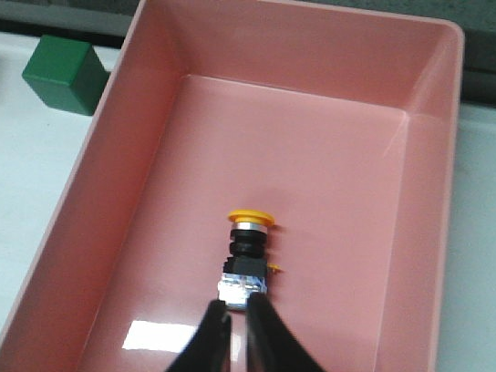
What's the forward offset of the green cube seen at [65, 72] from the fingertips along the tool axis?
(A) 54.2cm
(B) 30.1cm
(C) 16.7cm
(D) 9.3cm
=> (B)
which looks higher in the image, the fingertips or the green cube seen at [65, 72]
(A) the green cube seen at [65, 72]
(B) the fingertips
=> (A)
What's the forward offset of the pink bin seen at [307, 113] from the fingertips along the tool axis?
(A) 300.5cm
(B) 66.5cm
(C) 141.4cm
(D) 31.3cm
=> (D)
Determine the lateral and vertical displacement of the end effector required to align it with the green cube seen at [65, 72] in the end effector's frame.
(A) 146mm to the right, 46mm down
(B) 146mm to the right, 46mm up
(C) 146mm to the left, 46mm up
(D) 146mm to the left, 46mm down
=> (C)
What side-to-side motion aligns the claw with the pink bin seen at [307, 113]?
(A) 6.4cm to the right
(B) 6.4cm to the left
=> (A)
